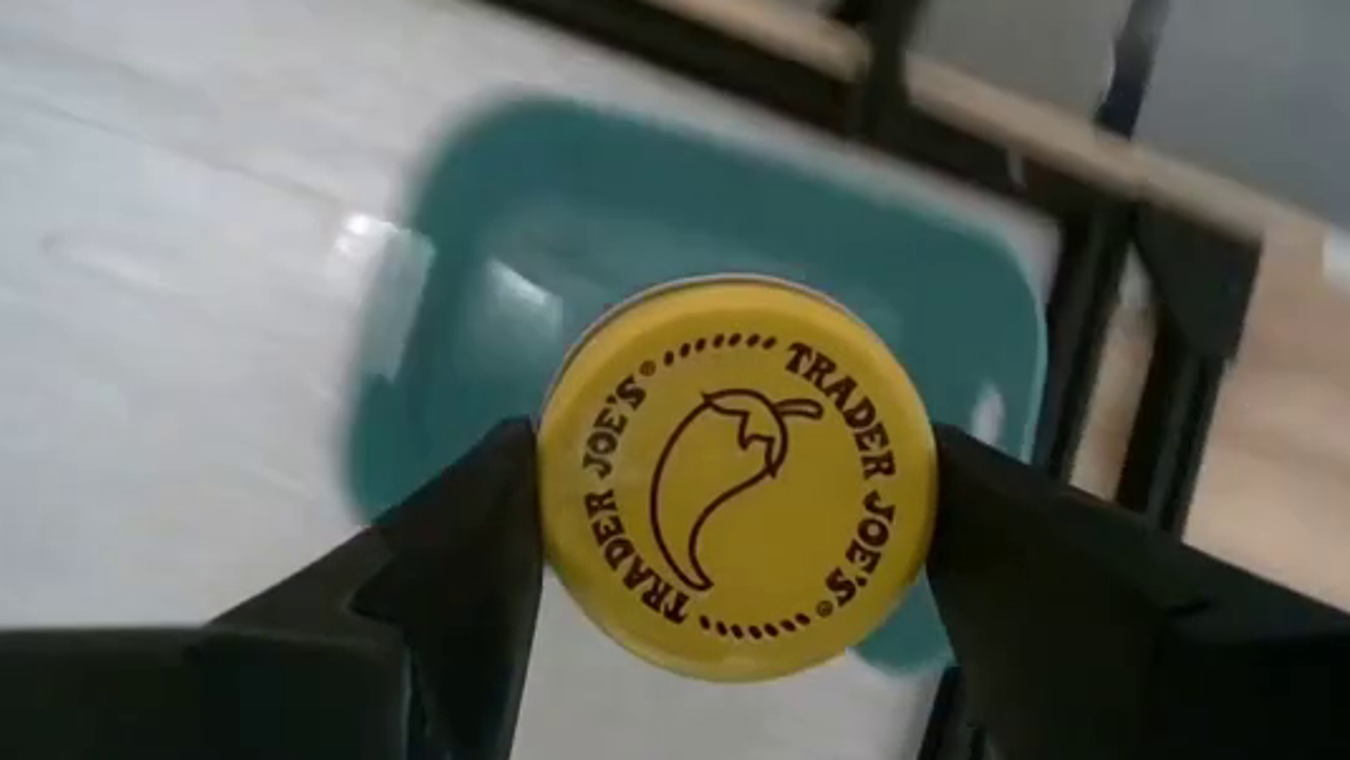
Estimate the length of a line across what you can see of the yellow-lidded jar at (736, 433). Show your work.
True span ≈ 4.9 cm
Edges: (736, 276), (736, 682)
Span in the image = 682 − 276 = 406 px
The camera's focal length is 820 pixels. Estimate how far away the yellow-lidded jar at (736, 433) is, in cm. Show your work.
Distance = focal length × true span ÷ span in the image = 820 × 4.9 ÷ 406 = 9.9 cm
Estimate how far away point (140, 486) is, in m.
0.288
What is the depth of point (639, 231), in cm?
31.9
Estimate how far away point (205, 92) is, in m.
0.303
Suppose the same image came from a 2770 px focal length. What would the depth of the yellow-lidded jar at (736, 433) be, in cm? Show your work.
Distance = focal length × true span ÷ span in the image = 2770 × 4.9 ÷ 406 = 33.4 cm
